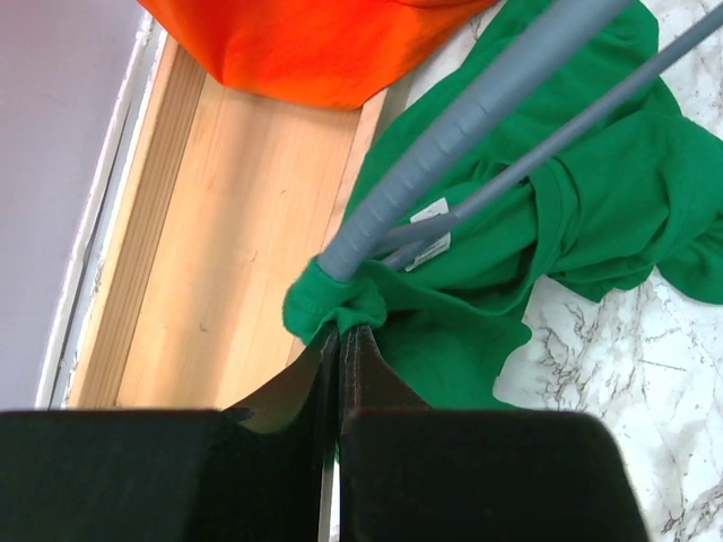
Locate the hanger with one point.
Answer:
(475, 113)

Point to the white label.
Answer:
[436, 248]

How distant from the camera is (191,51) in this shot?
40.8cm

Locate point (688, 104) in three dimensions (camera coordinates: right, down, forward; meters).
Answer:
(0.248, -0.132, 0.336)

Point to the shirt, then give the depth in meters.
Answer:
[565,226], 0.266 meters

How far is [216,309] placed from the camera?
0.451m

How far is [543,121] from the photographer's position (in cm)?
32.0

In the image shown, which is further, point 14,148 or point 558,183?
point 14,148

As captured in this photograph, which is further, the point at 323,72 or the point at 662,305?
the point at 323,72

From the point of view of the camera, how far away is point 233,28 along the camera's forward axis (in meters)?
0.407

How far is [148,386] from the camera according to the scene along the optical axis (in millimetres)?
474

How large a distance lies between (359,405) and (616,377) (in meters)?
0.335

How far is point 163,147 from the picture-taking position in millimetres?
445

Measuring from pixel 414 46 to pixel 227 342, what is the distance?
0.321 meters

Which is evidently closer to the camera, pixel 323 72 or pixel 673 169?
pixel 673 169

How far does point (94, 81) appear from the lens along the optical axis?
492mm

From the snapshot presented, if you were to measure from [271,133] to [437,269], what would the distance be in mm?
283

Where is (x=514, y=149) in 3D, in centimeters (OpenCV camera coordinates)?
(11.0, -9.4, 32.5)

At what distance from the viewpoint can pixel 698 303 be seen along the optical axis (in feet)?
1.079

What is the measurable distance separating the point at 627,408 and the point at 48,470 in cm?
39.3
